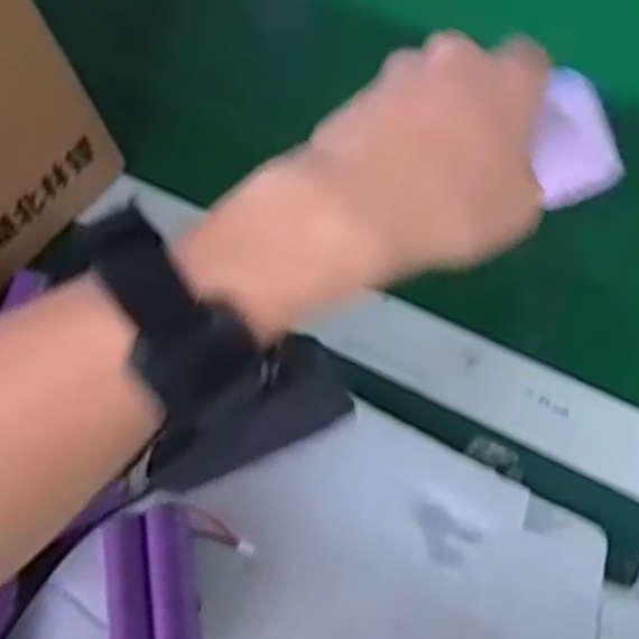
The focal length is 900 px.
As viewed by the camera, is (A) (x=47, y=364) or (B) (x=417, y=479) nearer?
(A) (x=47, y=364)

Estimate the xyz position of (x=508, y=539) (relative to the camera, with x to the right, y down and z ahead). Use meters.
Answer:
(0.084, 0.097, 0.385)

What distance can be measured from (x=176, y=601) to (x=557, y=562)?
0.16 metres

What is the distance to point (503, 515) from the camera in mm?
392

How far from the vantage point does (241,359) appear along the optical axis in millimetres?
283

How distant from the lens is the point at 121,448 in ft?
0.94

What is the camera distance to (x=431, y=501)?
15.73 inches

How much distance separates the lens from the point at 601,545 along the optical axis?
0.38m

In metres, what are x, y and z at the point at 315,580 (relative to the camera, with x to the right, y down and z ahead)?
(0.000, 0.113, 0.391)

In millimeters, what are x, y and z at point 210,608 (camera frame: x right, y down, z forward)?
(-44, 123, 391)

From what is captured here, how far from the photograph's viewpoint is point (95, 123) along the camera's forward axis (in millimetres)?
527

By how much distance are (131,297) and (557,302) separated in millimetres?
386

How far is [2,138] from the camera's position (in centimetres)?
47.4

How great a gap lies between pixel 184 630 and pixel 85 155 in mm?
273

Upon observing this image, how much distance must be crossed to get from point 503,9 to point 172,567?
0.45 meters

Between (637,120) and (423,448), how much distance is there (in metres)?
0.31

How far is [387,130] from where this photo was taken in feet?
0.97

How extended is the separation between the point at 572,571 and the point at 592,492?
1.73 inches

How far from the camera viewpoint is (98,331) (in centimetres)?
27.4
